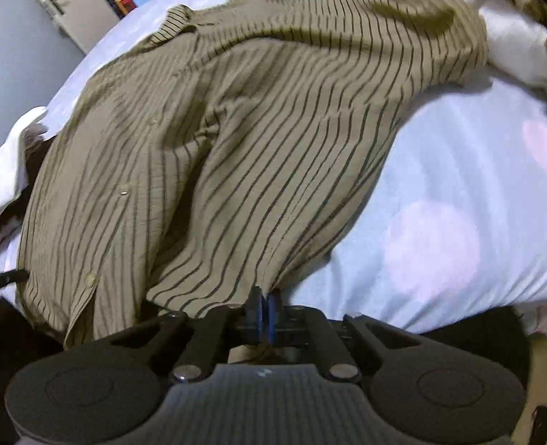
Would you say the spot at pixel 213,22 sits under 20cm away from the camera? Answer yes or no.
No.
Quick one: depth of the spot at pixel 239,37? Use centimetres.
Approximately 25.8cm.
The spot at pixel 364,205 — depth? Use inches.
I'd estimate 6.4in.
